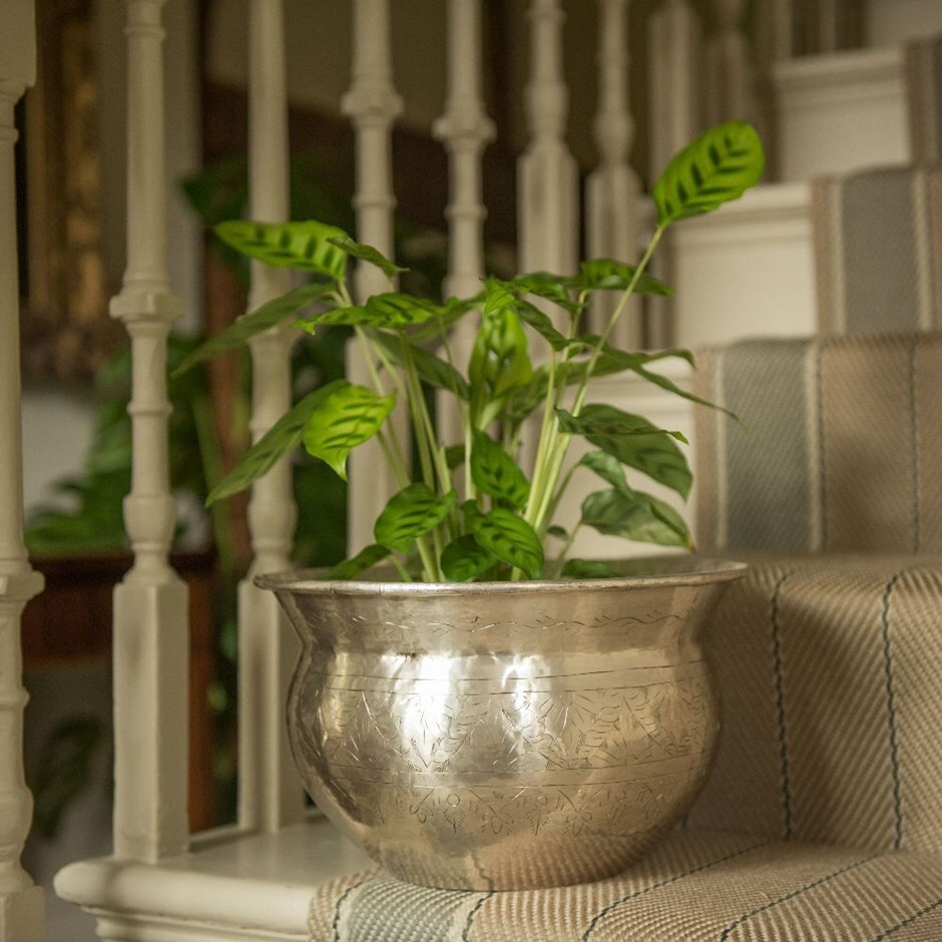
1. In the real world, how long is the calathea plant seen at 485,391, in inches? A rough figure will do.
14 inches
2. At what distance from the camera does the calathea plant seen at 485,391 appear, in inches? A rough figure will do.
50 inches
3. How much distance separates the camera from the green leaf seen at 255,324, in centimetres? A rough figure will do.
124 centimetres
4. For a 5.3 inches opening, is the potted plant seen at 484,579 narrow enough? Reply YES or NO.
NO
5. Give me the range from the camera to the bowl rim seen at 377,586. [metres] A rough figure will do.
1.12 metres
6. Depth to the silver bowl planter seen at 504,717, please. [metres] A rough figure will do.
1.12 metres
